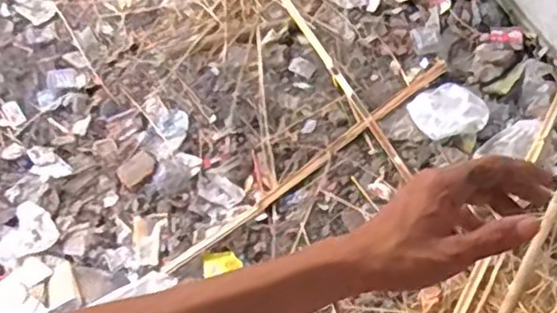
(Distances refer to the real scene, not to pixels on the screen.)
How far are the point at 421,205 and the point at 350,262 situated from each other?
0.063 m

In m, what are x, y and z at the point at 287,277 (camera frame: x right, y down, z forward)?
(0.007, 0.081, 0.451)

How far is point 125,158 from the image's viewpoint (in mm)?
1781

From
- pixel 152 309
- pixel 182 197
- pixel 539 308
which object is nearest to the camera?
pixel 152 309

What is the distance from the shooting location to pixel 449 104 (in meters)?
1.710

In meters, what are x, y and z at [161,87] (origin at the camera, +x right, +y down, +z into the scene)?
(-0.304, -0.183, 1.865)

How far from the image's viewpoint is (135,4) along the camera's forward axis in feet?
6.511

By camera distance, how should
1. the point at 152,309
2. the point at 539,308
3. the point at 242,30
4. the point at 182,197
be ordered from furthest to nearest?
the point at 242,30
the point at 182,197
the point at 539,308
the point at 152,309

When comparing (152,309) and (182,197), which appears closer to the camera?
(152,309)

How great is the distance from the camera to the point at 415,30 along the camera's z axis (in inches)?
73.52

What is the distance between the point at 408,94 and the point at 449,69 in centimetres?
13.5

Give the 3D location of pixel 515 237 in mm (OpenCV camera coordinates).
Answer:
(160, 55, 436)

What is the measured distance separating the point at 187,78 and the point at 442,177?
1.471 metres

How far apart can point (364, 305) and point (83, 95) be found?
931 mm

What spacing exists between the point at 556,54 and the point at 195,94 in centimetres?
96.7

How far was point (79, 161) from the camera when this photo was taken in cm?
179.5

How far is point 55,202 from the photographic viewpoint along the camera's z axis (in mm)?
1770

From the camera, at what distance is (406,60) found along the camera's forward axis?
73.05 inches

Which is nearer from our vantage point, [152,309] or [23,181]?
[152,309]

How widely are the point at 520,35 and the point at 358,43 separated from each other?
0.444 metres

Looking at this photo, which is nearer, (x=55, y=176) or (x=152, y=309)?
(x=152, y=309)

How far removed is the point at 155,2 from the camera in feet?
6.491

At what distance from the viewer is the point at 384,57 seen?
1845 millimetres
